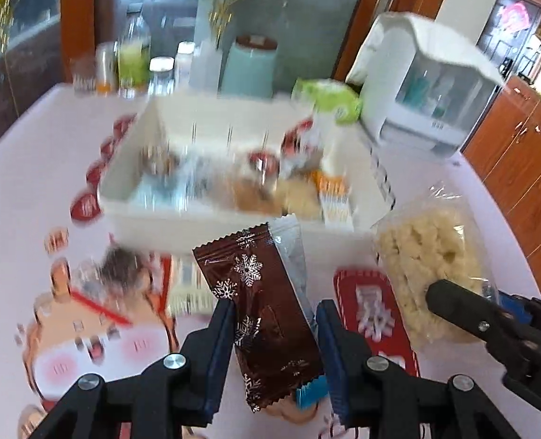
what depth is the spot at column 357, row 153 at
around 40.3 cm
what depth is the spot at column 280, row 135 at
around 47.4 cm
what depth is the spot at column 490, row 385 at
around 27.6 cm
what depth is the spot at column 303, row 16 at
around 55.0 cm
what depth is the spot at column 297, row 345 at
around 11.6 cm
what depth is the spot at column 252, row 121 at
around 45.0 cm
